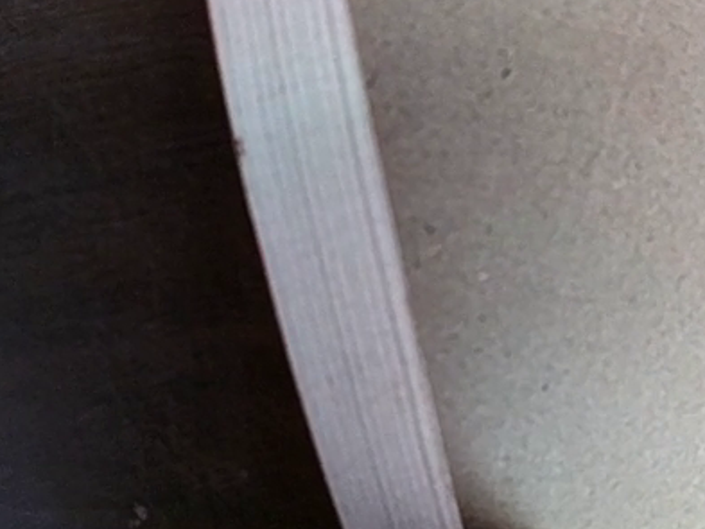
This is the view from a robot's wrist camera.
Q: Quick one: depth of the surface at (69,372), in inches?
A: It's about 3.2in away.
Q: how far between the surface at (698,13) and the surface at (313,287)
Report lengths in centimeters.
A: Approximately 7.8cm.
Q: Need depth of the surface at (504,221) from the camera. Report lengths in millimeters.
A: Its depth is about 84mm.
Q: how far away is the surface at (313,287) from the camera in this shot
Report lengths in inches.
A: It's about 2.9in away.
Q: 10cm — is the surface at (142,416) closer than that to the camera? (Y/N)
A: Y.
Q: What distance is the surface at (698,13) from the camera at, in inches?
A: Approximately 3.3in.
